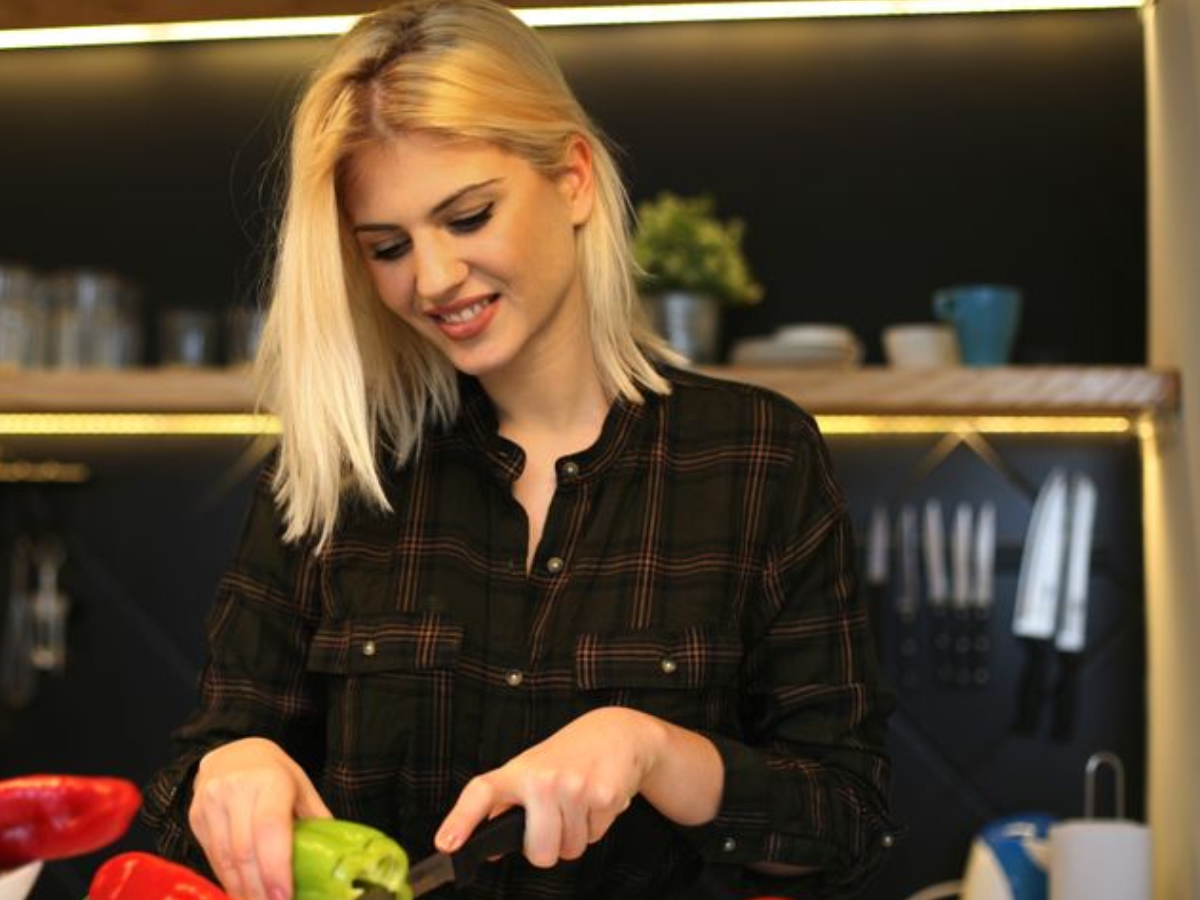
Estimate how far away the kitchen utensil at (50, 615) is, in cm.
339.8
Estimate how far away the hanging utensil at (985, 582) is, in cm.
306.6
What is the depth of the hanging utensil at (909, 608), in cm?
309.0
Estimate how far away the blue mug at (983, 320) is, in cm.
290.2
